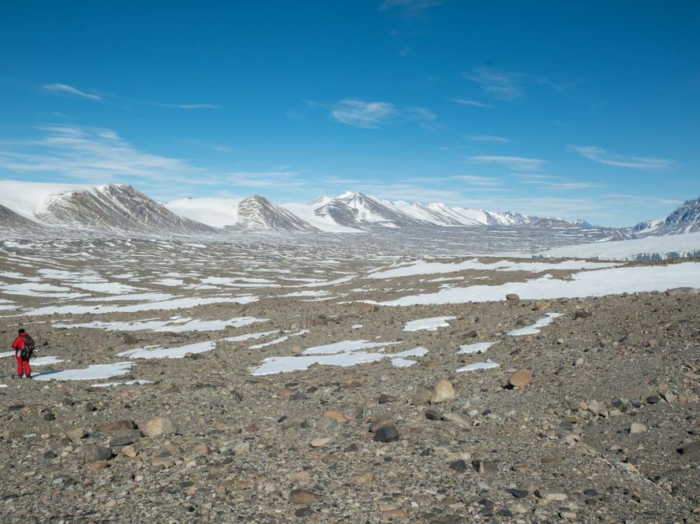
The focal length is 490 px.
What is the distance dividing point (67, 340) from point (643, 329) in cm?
2729

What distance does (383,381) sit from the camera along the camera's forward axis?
48.8 ft

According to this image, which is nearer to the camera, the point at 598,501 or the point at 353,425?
the point at 598,501

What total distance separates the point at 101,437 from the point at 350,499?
583 cm

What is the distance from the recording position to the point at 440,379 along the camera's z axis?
14194 millimetres

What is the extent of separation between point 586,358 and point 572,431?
16.3 feet

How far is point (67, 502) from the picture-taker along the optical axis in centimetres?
727

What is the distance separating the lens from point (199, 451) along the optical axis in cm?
923

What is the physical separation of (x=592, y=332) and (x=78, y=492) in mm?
16360

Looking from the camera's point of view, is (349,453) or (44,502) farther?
(349,453)

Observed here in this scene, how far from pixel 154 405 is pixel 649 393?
12013 millimetres

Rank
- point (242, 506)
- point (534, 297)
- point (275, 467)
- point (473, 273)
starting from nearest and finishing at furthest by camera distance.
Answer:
1. point (242, 506)
2. point (275, 467)
3. point (534, 297)
4. point (473, 273)

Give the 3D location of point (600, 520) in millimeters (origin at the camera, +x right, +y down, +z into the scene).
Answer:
(3432, 3555, 6930)

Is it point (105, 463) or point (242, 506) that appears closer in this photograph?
point (242, 506)

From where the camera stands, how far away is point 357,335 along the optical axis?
79.1 feet

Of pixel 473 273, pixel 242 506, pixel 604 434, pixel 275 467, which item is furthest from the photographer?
pixel 473 273

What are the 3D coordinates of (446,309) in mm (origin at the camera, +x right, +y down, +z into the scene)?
(5639, 2809, 29344)

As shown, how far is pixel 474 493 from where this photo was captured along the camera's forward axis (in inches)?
298

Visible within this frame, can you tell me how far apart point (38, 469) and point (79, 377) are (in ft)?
31.9

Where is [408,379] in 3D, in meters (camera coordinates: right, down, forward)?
(1.74, 3.54, 14.90)

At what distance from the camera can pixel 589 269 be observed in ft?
139

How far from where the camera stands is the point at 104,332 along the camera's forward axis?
29.7 metres

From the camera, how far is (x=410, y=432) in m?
10.1
